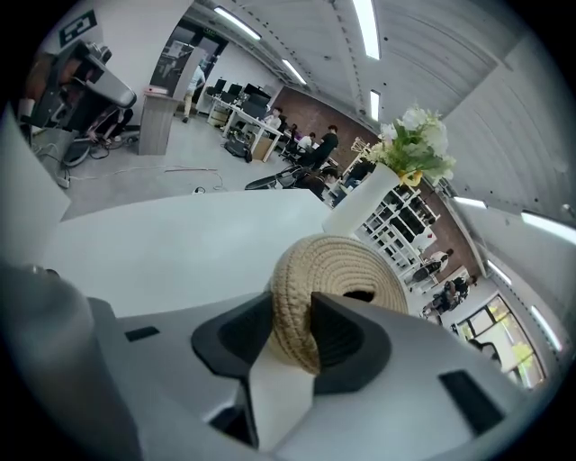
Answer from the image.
What's the camera depth reading for the spot at pixel [349, 154], in metres? Number only. -> 3.955
What's the camera depth reading for the spot at pixel [196, 288], in metres? Number only. -> 0.122
What's the camera depth reading for the spot at pixel [305, 240], in metres? Number only. -> 0.153
